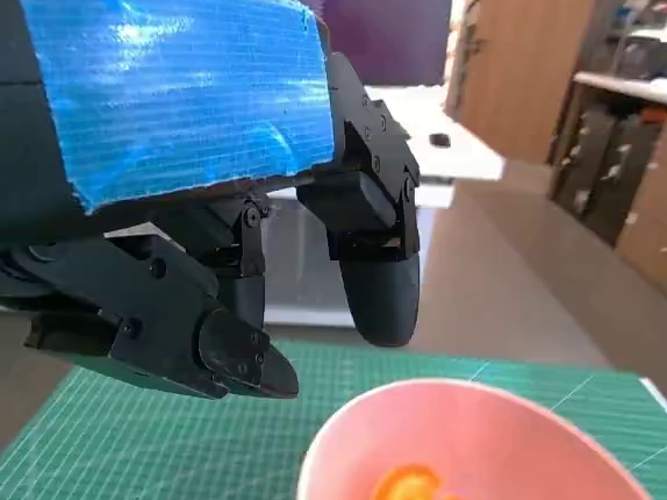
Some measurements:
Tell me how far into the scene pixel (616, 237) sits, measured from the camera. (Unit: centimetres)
269.8
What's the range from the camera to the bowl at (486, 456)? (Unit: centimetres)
32.3
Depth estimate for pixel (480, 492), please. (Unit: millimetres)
323
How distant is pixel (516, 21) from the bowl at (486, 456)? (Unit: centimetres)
377.3
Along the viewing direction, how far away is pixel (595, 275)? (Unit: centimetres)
240.0
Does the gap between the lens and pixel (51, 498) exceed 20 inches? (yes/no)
No
